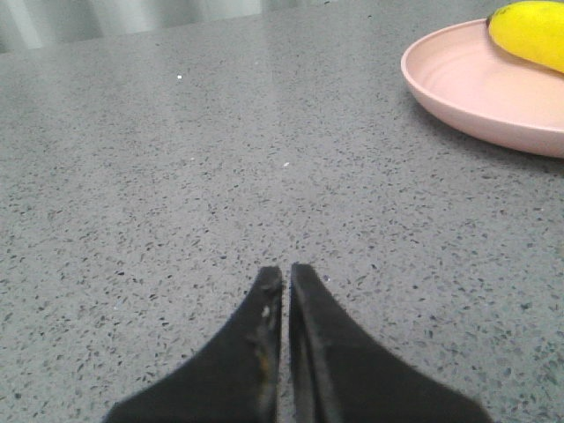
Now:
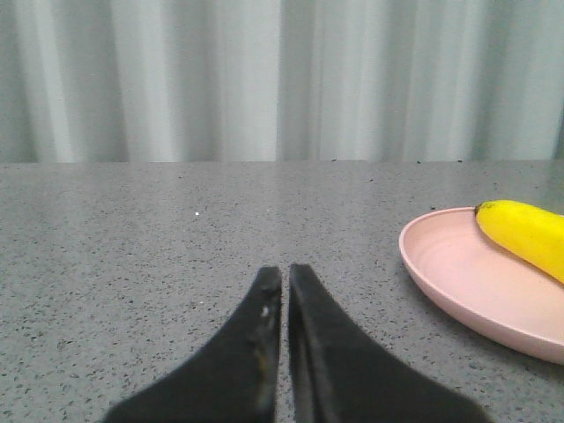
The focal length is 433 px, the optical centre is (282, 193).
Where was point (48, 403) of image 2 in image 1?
[46, 267]
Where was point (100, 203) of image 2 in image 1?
[77, 81]
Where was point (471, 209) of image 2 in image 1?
[483, 21]
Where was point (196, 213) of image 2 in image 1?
[180, 77]
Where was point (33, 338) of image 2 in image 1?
[24, 214]
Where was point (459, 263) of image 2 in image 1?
[470, 81]
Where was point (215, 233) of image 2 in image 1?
[202, 94]
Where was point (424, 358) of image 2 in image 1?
[432, 176]
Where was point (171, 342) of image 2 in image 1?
[166, 198]
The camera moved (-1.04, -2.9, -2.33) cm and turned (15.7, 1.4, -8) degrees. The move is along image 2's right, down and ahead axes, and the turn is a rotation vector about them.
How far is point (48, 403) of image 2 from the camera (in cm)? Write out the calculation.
In image 1: (46, 267)
Lens distortion: small
With the camera's turn undone = (46, 267) rotated by (-15.7, -1.4, 8) degrees = (-5, 361)
Shift in x = -5 - 48 = -53 px
Pixels from centre = -5 - 282 = -287 px
Depth = (focal length × move right - pixels from centre × move ahead) / shift = (433 × (-1.04) - (-287) × (-2.33)) / (-53) = (-450.32 - 668.71) / (-53) = -1119.03 / (-53) = 21.1 cm
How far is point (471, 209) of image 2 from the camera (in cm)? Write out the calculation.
In image 1: (483, 21)
Lens distortion: small
With the camera's turn undone = (483, 21) rotated by (-15.7, -1.4, 8) degrees = (472, 175)
Shift in y = 175 - 209 = -34 px
Pixels from centre = 175 - 193 = -18 px
Depth = (focal length × move down - pixels from centre × move ahead) / shift = (433 × (-2.9) - (-18) × (-2.33)) / (-34) = (-1255.7 - 41.94) / (-34) = -1297.64 / (-34) = 38.2 cm
